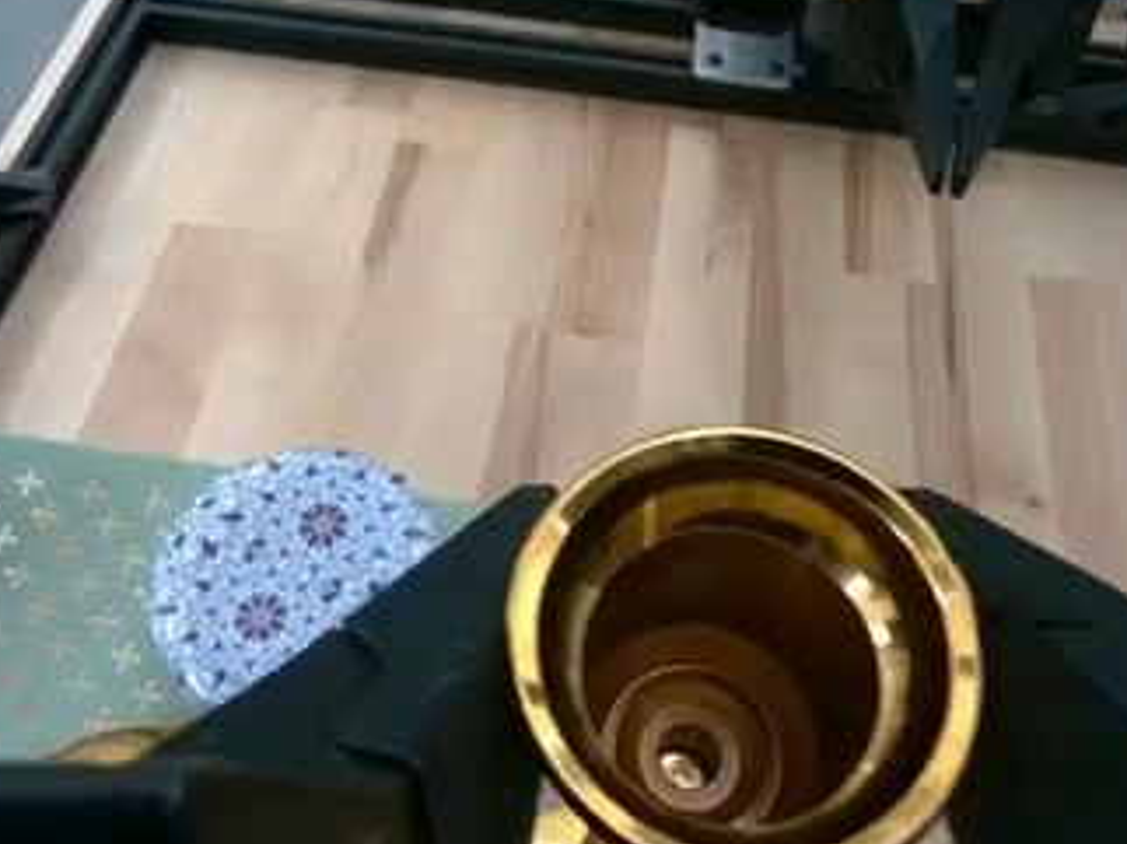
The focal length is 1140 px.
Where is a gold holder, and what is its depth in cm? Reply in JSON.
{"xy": [743, 639], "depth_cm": 10.0}
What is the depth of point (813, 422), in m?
0.477
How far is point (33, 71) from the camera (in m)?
1.730
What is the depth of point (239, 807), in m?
0.038
